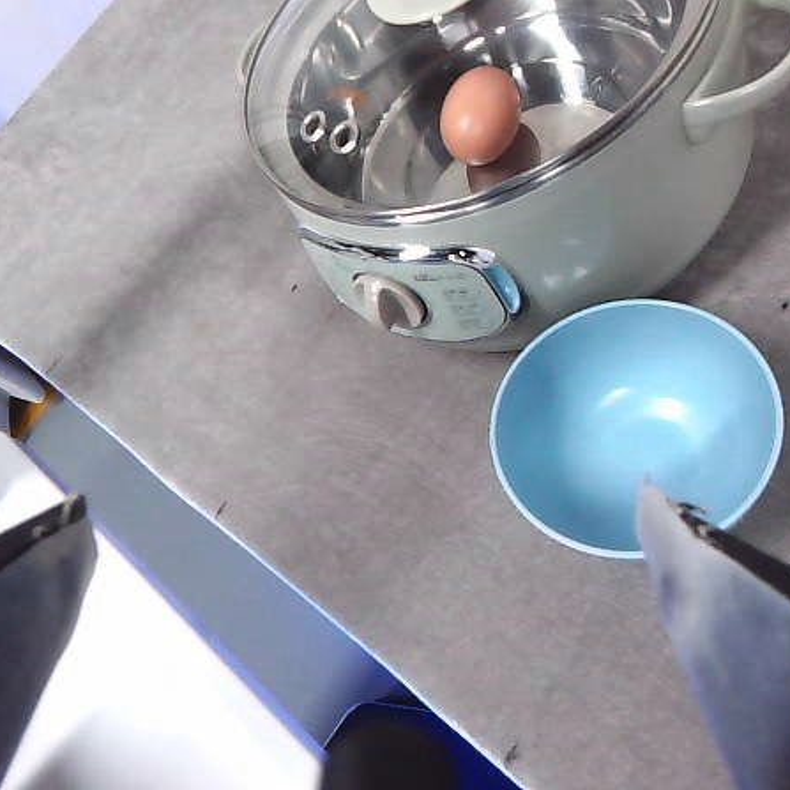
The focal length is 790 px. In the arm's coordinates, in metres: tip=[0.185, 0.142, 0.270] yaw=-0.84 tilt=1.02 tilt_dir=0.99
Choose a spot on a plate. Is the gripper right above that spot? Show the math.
Plate: at (638, 425)
Where the gripper would land: (608, 754)
Gap right in the image ≈ 0.039 m
Gap up in the image ≈ 0.141 m
Image right, in the arm's axes = (cos(yaw), sin(yaw)) = (cos(-0.84), sin(-0.84)) = (0.667, -0.745)
Image up, in the arm's axes = (-sin(yaw), cos(yaw)) = (0.745, 0.667)
Move = gap right × image right + gap up × image up = 0.039 × (0.667, -0.745) + 0.141 × (0.745, 0.667) = (0.131, 0.065) m
Target = tip + move = (0.185, 0.142) + (0.131, 0.065) = (0.316, 0.207) m
Distance to move = √(0.131² + 0.065²) = 0.146 m
Lined up (within 0.02 m)? 0.146 ≥ 0.02, so no
